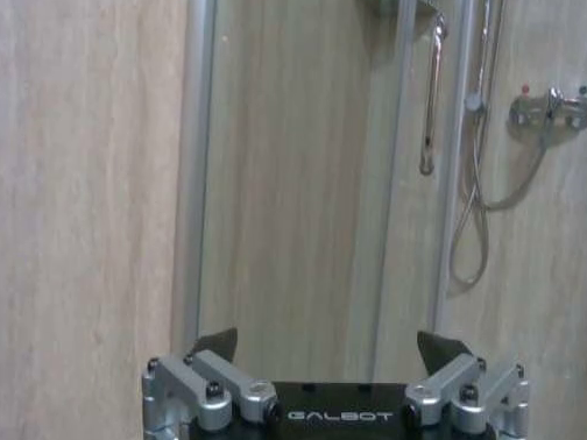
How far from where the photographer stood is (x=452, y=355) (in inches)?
6.13

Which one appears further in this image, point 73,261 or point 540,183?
point 540,183

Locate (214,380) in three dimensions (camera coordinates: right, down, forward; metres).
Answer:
(-0.029, 0.045, 0.143)

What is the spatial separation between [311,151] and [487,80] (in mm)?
863

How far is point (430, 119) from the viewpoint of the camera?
0.50 meters

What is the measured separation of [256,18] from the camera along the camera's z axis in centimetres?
70.0

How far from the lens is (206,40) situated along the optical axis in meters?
0.69

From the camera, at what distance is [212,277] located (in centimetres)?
77.4

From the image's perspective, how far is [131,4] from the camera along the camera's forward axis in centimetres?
60.0

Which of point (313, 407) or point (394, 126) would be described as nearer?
point (313, 407)

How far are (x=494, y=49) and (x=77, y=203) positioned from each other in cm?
114.3

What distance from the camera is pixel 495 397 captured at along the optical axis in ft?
0.41

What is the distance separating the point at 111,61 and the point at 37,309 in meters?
0.29

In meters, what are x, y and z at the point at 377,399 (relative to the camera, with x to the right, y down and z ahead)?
(0.030, 0.048, 0.135)

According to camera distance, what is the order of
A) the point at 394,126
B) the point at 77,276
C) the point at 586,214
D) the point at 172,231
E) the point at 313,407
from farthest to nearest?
1. the point at 586,214
2. the point at 172,231
3. the point at 77,276
4. the point at 394,126
5. the point at 313,407

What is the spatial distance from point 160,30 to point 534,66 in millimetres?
1026

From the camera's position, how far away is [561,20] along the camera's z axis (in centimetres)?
104.4
